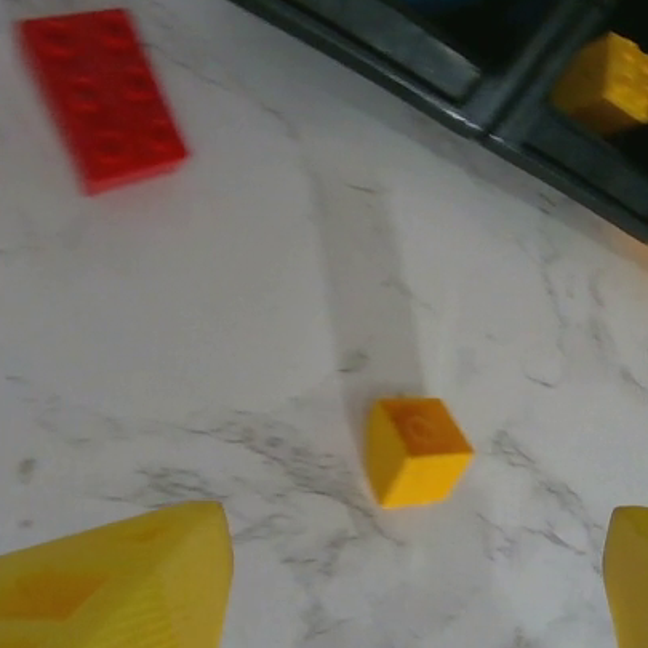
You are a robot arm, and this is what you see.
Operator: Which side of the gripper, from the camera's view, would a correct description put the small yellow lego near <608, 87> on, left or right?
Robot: right
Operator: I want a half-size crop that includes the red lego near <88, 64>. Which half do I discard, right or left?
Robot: right
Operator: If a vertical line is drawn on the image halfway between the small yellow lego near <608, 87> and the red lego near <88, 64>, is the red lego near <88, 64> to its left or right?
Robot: left
